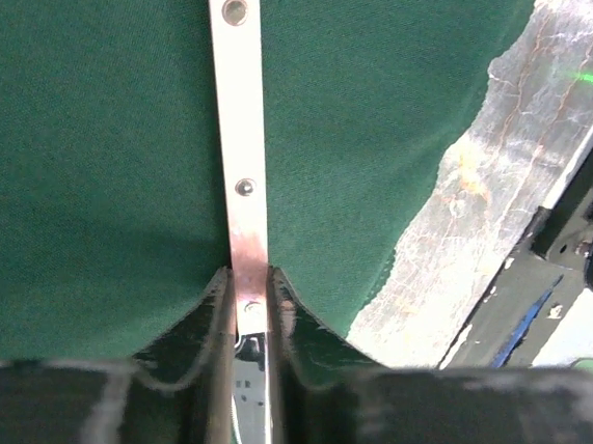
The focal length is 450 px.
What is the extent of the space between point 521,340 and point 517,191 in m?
0.140

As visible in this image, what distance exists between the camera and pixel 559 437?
0.032 metres

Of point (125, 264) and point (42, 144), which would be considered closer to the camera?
point (42, 144)

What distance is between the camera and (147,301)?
0.438 ft

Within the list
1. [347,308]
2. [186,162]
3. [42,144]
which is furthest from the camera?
[347,308]

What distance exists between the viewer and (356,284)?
0.622 ft

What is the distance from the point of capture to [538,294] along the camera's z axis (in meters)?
0.298

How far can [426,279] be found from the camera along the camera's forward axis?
0.730 ft

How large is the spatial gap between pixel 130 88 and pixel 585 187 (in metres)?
0.244

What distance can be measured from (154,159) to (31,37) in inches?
1.53

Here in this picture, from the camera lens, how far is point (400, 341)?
238 millimetres

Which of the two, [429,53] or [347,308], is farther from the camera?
[347,308]

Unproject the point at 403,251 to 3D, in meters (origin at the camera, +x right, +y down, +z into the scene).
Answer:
(0.046, 0.013, 0.202)

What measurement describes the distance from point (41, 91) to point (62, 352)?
0.075 m

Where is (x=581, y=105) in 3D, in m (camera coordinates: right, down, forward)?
(0.134, -0.055, 0.223)

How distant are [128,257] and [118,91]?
46 millimetres

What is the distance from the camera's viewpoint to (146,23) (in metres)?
0.099

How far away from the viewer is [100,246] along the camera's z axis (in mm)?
117

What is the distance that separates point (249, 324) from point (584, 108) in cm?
19.2

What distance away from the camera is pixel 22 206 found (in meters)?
0.101

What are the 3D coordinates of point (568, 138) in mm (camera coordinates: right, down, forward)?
(133, -41, 231)

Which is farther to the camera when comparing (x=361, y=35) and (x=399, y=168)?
(x=399, y=168)

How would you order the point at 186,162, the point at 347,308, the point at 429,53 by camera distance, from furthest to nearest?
the point at 347,308, the point at 429,53, the point at 186,162
